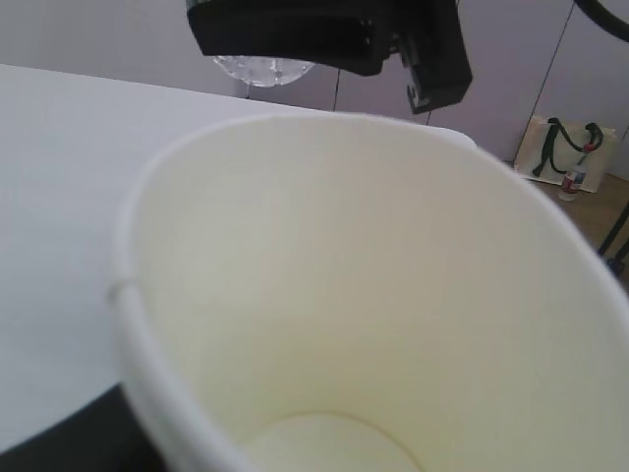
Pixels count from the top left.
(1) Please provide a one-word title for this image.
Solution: Closeup
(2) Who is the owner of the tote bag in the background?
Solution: The photo does not show who owns the tote bag, so I cannot tell.
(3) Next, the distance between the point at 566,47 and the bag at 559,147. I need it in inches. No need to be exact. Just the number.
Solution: 14
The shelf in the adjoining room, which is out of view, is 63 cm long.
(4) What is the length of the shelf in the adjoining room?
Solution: The shelf in the adjoining room is 63 cm long.
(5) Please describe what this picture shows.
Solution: A pale, round, hollow container fills much of the foreground on a white surface, with black gripper parts above it and a cream bag with dark handles beside a small bottle in the background.
